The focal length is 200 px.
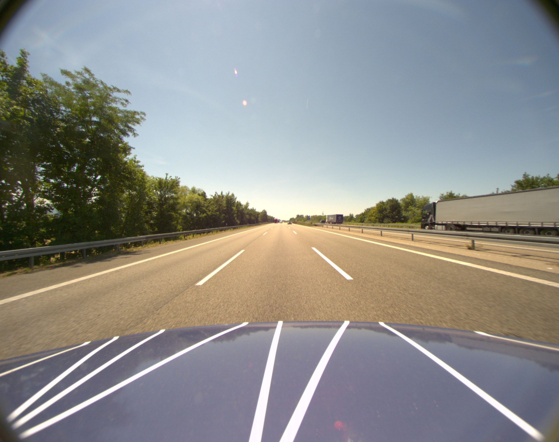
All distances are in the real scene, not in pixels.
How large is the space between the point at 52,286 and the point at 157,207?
19906 millimetres

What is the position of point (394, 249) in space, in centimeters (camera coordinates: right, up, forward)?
(573, -130, 982)

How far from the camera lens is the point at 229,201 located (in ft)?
158

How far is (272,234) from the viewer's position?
2409cm

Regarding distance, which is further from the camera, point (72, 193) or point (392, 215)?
point (392, 215)

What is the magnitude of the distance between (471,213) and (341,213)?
49.5m

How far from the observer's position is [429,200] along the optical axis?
164 ft

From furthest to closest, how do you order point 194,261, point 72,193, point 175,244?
1. point 175,244
2. point 72,193
3. point 194,261

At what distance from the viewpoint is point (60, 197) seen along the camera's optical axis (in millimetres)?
11735

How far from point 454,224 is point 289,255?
25.1 meters

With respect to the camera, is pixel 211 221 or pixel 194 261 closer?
pixel 194 261

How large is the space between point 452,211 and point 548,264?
20579mm

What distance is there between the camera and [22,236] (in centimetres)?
998

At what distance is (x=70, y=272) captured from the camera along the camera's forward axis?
23.7ft

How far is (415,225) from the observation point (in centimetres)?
4132

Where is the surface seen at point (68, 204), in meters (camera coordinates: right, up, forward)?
(-12.96, 1.15, 11.98)

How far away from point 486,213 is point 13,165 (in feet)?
114

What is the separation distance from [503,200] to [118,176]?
32551 millimetres

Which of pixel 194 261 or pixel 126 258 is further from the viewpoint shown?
pixel 126 258

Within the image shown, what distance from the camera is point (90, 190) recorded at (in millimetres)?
13365

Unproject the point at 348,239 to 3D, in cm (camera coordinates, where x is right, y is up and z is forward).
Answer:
(528, -123, 1527)

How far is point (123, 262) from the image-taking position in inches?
349

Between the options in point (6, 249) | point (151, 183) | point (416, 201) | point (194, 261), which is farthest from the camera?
point (416, 201)
